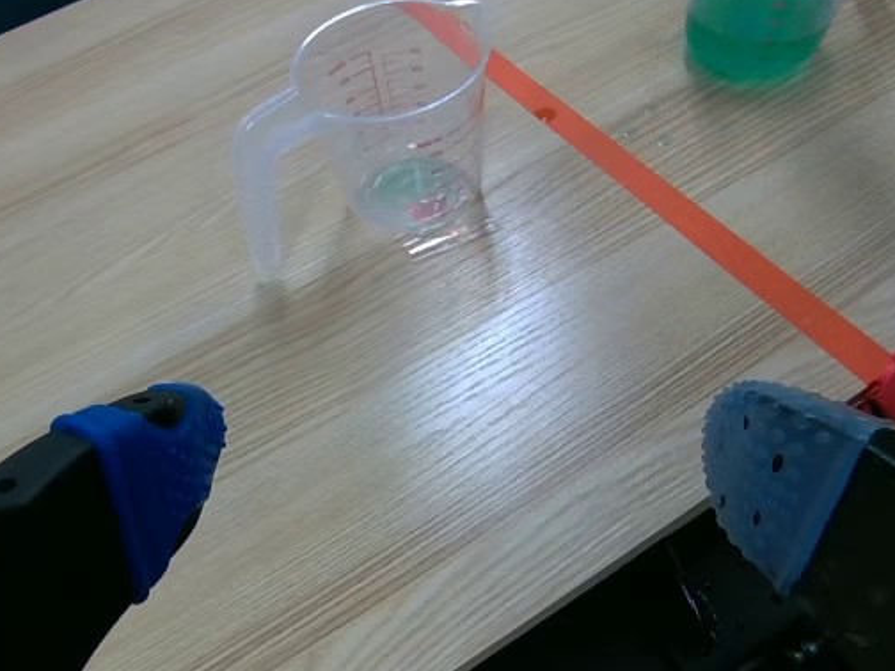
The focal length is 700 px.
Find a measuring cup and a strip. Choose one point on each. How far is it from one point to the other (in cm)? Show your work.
Measuring cup: at (389, 78), depth ≈ 36.7 cm
Strip: at (858, 354), depth ≈ 30.0 cm
Offset across the image ≈ 25.3 cm
Depth offset = 36.7 - 30.0 = 6.7 cm
Total distance = sqrt(offset across the image^2 + depth offset^2) = sqrt(25.3^2 + 6.7^2) = 26.2 cm
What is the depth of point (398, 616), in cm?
27.0
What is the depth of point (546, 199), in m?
0.37
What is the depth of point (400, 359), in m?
0.33
